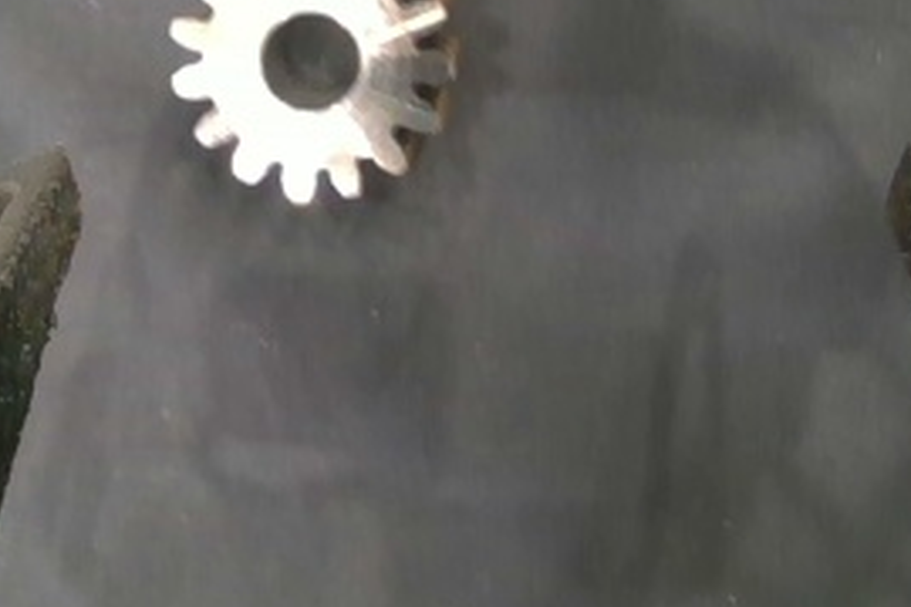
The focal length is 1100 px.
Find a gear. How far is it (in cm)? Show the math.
Position in the image: (318, 72)
Opposite edges: (197, 59), (453, 59)
Apparent size = 453 - 197 = 256 px
Actual size ~ 4.0 cm
Distance = focal length * actual size / apparent size = 1100 * 4.0 / 256 = 17.2 cm
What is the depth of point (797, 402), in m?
0.20
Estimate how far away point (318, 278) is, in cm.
19.9
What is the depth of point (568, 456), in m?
0.21
